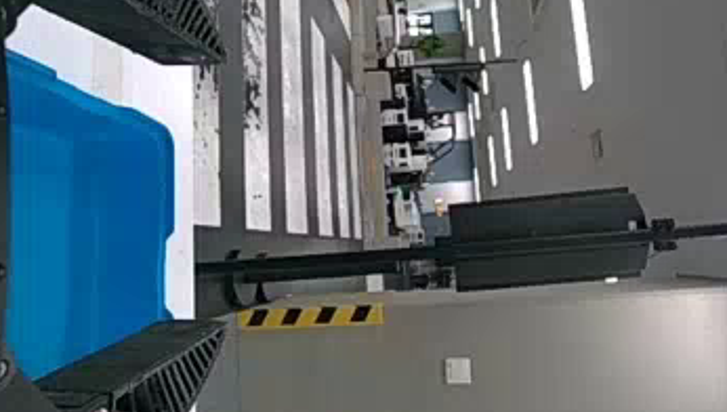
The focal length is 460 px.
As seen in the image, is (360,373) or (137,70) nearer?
(137,70)

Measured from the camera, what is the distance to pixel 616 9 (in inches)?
135.93

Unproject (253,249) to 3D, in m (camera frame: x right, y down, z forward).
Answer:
(-0.662, 0.258, 2.816)

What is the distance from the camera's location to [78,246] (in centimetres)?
47.9

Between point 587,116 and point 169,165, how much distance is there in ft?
14.512

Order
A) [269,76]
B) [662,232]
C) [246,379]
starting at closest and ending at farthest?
[662,232]
[246,379]
[269,76]

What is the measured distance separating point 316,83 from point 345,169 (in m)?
1.511

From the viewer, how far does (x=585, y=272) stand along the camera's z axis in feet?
5.264

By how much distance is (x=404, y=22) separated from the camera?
6.697 meters

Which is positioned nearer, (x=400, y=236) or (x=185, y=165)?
(x=185, y=165)

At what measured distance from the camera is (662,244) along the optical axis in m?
1.542

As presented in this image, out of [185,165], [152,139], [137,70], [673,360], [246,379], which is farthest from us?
[246,379]

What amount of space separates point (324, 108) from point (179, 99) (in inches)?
172.94

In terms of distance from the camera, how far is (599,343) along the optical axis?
2179mm

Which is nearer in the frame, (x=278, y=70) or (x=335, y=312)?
(x=335, y=312)

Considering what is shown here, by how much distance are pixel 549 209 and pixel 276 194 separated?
6.848ft

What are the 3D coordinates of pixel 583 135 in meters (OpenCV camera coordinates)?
(2.133, -0.685, 4.276)

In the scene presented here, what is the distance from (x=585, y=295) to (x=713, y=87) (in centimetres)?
139.5

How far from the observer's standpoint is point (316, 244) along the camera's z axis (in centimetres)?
428.0

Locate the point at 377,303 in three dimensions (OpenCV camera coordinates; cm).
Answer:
(7.9, 53.2, 251.5)

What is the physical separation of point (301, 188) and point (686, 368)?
9.462 ft

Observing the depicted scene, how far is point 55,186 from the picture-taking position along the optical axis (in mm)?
464

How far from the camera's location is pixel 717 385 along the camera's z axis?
6.781 ft
